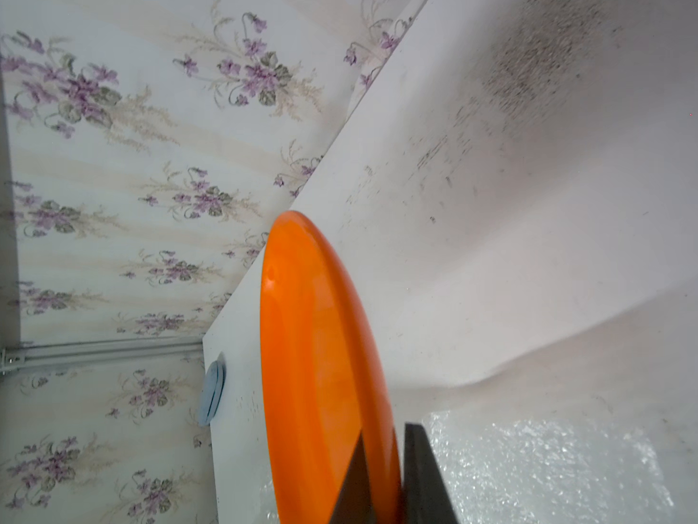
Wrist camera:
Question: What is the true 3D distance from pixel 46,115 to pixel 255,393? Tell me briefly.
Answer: roughly 48.6 cm

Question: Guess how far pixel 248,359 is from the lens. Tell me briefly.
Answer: About 68.6 cm from the camera.

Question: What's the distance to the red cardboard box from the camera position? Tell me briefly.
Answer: The camera can't see the red cardboard box from here.

